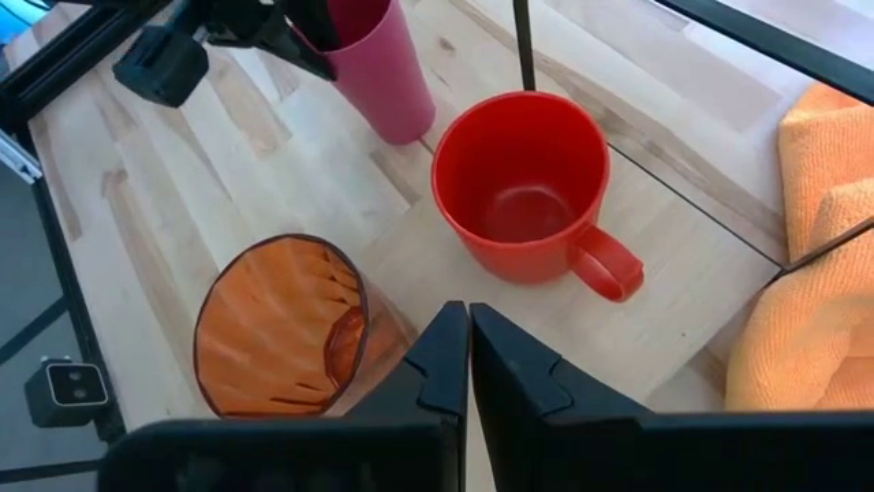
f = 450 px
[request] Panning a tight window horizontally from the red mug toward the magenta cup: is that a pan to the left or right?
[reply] left
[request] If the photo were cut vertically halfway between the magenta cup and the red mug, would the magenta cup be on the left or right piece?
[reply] left
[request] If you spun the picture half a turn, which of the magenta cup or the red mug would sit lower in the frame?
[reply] the magenta cup
